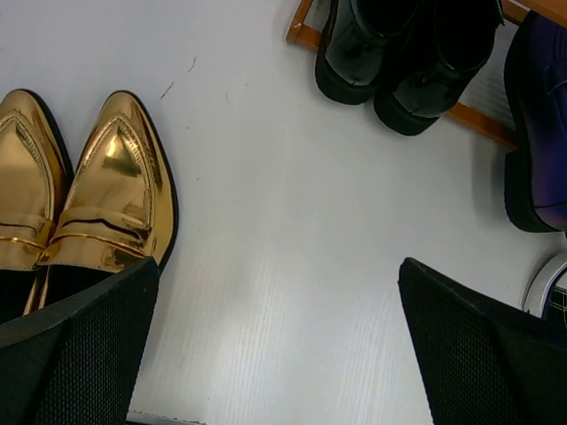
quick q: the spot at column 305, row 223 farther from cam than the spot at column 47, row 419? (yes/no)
Yes
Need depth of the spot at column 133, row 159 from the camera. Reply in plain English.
The spot at column 133, row 159 is at a depth of 36.5 centimetres.
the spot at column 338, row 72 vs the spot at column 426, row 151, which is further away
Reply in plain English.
Of the pair the spot at column 338, row 72 and the spot at column 426, row 151, the one farther out is the spot at column 426, row 151.
